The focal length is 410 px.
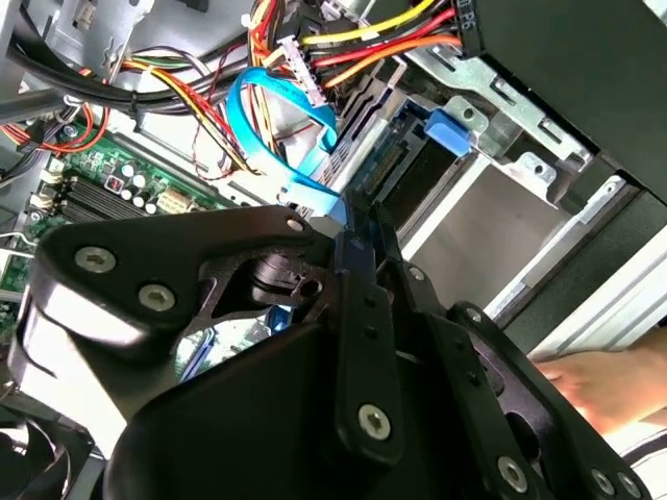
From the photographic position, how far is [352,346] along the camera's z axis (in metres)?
0.079

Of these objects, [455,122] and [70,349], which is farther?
[455,122]

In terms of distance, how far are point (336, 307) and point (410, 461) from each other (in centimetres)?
3.5

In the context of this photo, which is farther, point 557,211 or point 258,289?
point 557,211

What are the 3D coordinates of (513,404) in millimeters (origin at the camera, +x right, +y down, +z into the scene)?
(45, 39, 102)

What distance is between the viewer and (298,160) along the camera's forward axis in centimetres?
29.7

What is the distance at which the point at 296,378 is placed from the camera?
7.7cm

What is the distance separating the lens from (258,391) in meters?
0.071

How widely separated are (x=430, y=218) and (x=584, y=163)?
57 mm

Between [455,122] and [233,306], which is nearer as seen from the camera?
[233,306]

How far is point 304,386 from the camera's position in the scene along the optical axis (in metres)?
0.076

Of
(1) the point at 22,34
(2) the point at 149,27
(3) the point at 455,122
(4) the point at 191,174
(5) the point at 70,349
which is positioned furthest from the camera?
(4) the point at 191,174

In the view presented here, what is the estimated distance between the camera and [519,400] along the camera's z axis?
10.1 centimetres

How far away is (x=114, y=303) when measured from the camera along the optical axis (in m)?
0.066

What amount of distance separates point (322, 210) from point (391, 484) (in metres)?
0.099

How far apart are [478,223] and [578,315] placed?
22.1 cm

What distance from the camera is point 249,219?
10.6 cm

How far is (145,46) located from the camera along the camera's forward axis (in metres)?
0.266

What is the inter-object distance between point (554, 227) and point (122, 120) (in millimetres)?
269

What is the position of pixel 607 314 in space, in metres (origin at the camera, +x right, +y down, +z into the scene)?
(0.260, 0.062, 0.385)

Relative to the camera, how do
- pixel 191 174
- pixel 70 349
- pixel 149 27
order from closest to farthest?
pixel 70 349 → pixel 149 27 → pixel 191 174

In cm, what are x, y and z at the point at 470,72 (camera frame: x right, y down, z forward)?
(4.3, -5.5, 12.7)

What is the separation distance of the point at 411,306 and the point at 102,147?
0.262 metres
